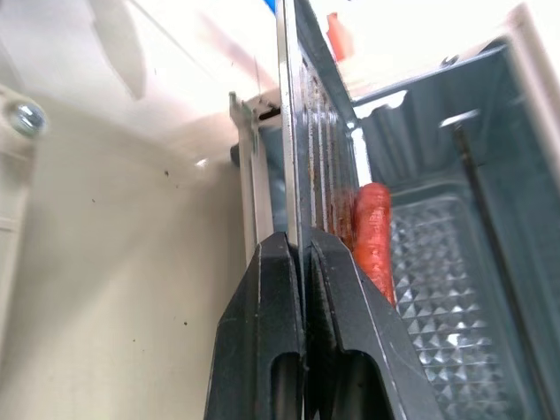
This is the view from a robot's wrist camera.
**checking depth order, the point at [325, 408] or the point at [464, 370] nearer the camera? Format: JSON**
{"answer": "point at [325, 408]"}

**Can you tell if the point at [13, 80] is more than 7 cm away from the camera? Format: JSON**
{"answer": true}

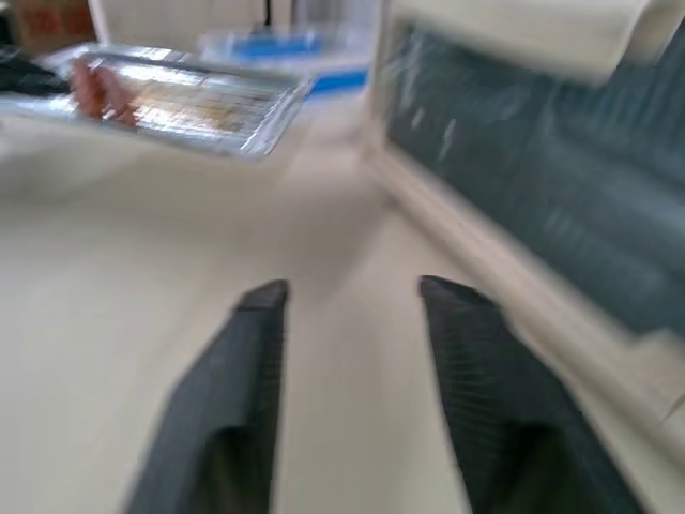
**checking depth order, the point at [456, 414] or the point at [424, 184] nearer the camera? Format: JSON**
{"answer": "point at [456, 414]"}

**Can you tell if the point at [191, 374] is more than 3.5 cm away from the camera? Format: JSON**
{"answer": true}

